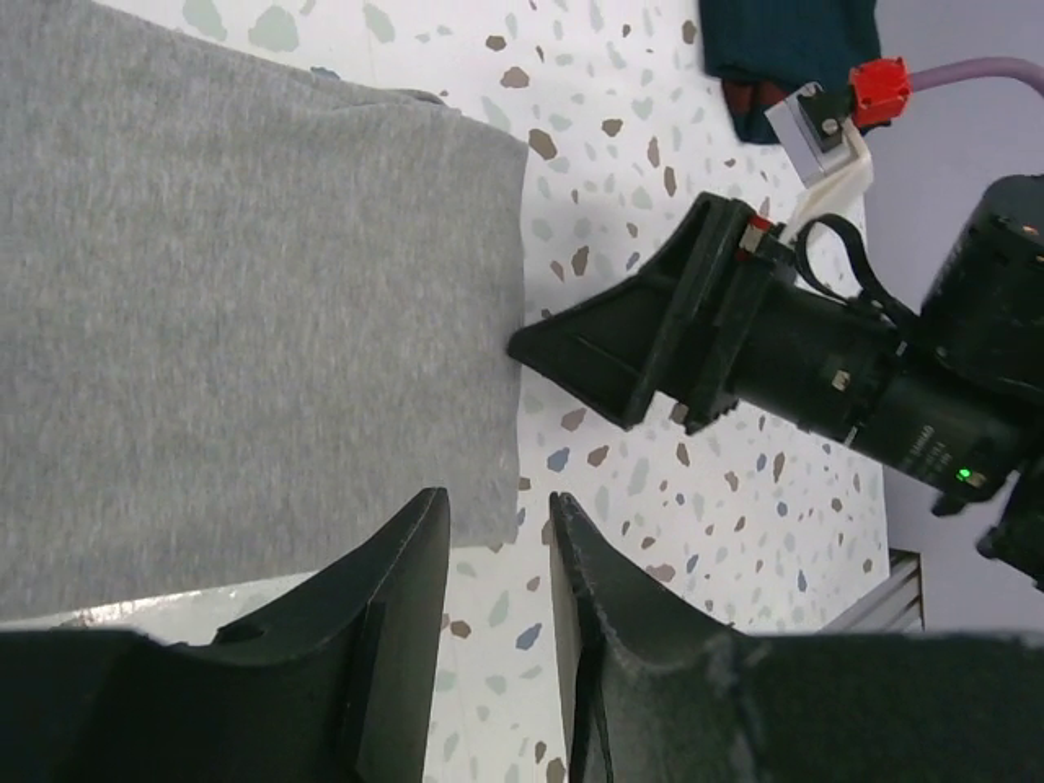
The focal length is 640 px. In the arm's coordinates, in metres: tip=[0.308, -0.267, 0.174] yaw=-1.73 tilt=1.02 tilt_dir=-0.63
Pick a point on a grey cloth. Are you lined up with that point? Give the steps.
Grey cloth: pixel (263, 256)
Where the gripper would land if lowered straight down: (286, 457)
Gap right in the image ≈ -0.012 m
Gap up in the image ≈ 0.086 m
Image right, in the arm's axes = (cos(yaw), sin(yaw)) = (cos(-1.73), sin(-1.73)) = (-0.159, -0.987)
Image up, in the arm's axes = (-sin(yaw), cos(yaw)) = (0.987, -0.159)
Move = gap right × image right + gap up × image up = -0.012 × (-0.159, -0.987) + 0.086 × (0.987, -0.159) = (0.087, -0.002) m
New position = tip + move = (0.308, -0.267) + (0.087, -0.002) = (0.395, -0.269) m
Length of the move = √(0.087² + (-0.002)²) = 0.087 m
Lined up (within 0.02 m)? 0.087 ≥ 0.02, so no
